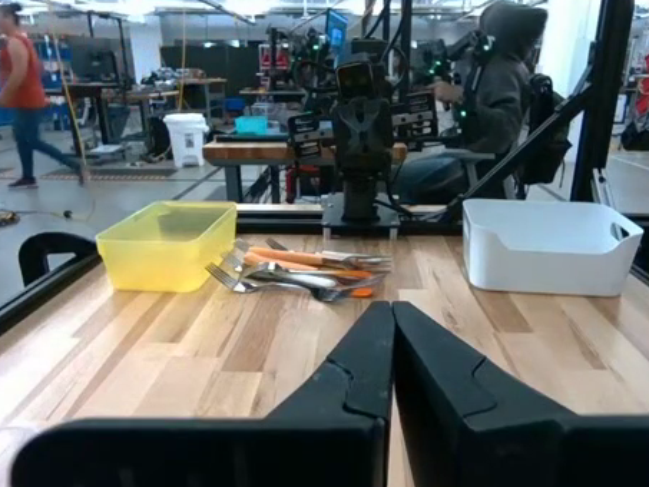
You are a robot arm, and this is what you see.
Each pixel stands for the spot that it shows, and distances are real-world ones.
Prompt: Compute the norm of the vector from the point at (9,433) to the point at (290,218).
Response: 523 millimetres

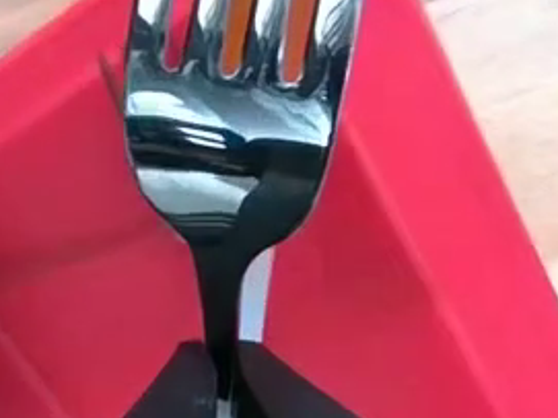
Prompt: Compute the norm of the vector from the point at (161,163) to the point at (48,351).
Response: 106 millimetres

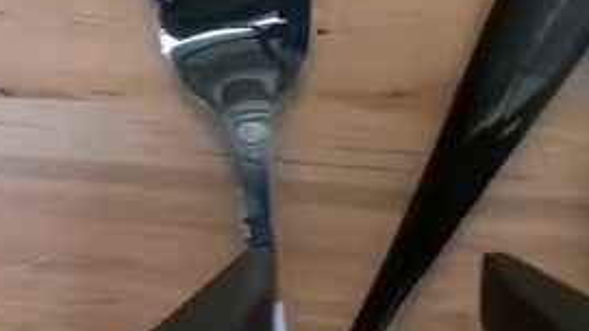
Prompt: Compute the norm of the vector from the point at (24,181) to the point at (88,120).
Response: 15 millimetres

